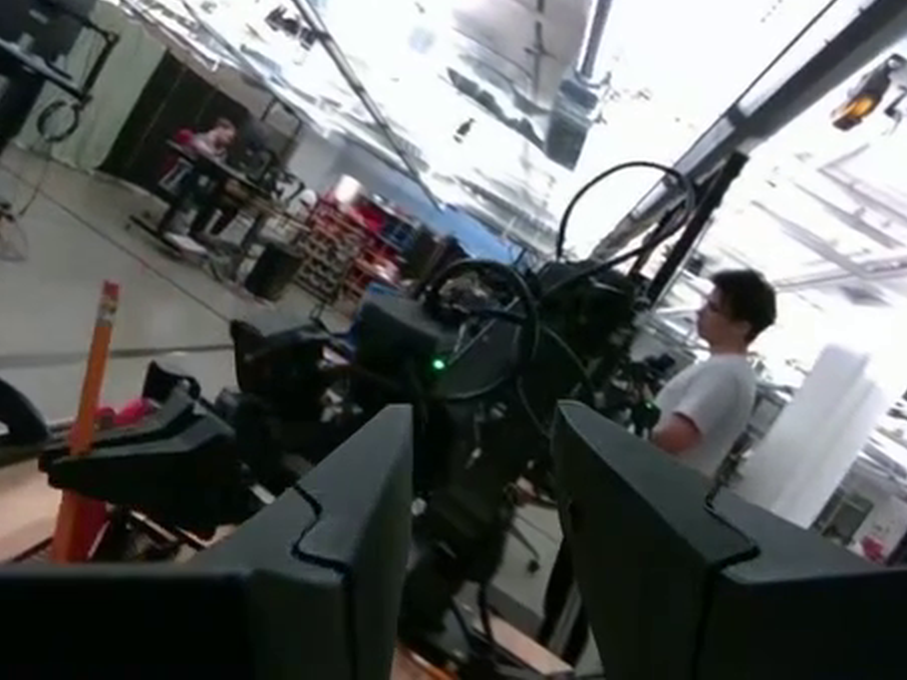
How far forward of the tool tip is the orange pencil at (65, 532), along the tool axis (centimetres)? Close to 18.9 centimetres.
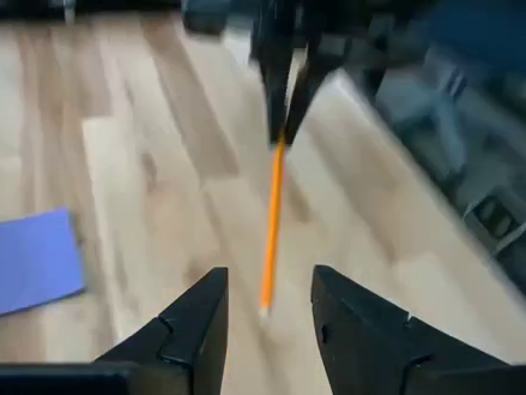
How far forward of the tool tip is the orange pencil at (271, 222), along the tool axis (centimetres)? Close to 20.6 centimetres.
